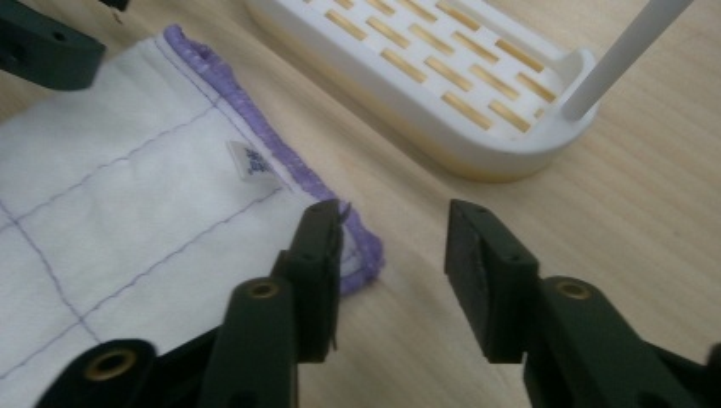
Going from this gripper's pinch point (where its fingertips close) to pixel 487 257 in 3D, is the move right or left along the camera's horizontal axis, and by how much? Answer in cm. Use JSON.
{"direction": "right", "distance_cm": 1.8}

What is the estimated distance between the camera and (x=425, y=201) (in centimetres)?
14.1

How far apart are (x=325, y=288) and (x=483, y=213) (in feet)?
0.14

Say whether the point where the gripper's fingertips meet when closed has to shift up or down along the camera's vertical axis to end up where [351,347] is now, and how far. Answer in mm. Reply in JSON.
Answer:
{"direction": "down", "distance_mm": 40}

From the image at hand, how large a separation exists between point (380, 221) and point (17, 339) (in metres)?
0.13

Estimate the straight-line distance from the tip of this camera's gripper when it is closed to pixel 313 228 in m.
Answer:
0.03

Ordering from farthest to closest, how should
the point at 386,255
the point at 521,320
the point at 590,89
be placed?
1. the point at 386,255
2. the point at 590,89
3. the point at 521,320

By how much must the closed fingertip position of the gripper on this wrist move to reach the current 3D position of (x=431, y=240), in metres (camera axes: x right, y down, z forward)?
(0.018, 0.005, 0.024)

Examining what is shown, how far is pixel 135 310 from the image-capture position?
12.8 cm

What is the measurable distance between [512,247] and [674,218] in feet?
0.36

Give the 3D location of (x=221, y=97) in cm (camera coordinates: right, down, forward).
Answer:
(-5.8, -4.6, 15.7)

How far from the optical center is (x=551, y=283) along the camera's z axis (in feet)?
0.22

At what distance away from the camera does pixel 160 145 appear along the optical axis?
0.15 m

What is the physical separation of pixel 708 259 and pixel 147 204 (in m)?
0.21

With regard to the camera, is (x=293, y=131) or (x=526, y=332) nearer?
(x=526, y=332)

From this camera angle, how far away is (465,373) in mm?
121

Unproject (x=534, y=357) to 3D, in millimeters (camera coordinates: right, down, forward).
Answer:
(33, 28, 68)

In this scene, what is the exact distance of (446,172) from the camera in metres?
0.14

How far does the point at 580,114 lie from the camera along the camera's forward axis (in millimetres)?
120

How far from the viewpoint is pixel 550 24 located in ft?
0.56

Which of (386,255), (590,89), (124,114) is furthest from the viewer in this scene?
(124,114)

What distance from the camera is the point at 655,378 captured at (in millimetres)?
47

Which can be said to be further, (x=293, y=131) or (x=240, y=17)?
(x=240, y=17)

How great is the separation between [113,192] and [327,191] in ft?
0.28

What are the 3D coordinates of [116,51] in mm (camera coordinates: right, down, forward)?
(-110, -70, 166)

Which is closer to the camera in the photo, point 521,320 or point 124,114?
point 521,320

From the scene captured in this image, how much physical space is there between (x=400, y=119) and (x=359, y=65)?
0.083ft
